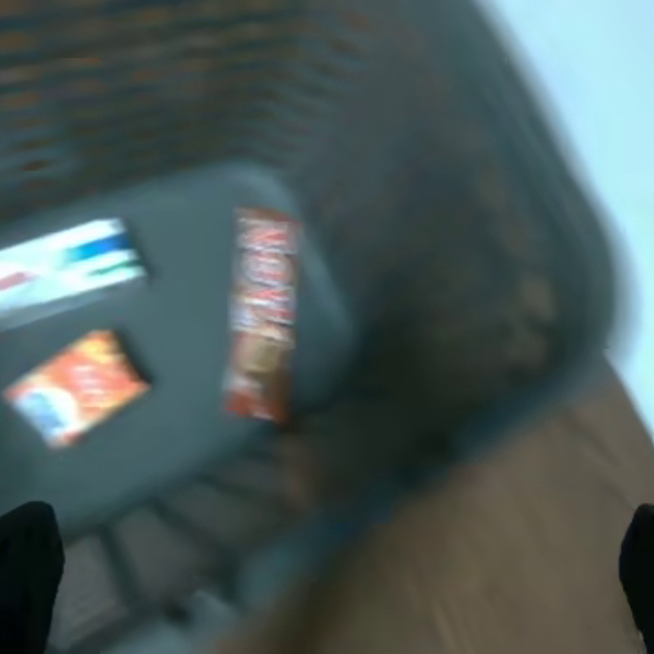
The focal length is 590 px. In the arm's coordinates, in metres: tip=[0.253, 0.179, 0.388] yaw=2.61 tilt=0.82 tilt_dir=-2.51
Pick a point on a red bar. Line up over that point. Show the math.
Red bar: pixel (264, 313)
Going straight down, the gripper lands at: (129, 505)
Error right in the picture ≈ 0.088 m
Error up in the picture ≈ 0.150 m
Picture right, in the arm's axes = (cos(yaw), sin(yaw)) = (cos(2.61), sin(2.61)) = (-0.862, 0.507)
Picture up, in the arm's axes = (-sin(yaw), cos(yaw)) = (-0.507, -0.862)
Move = error right · picture right + error up · picture up = 0.088 · (-0.862, 0.507) + 0.150 · (-0.507, -0.862) = (-0.152, -0.085) m
Target = tip + move = (0.253, 0.179) + (-0.152, -0.085) = (0.101, 0.094) m
Distance to move = √((-0.152)² + (-0.085)²) = 0.174 m
Lined up already (within 0.02 m)? 0.174 ≥ 0.02, so no
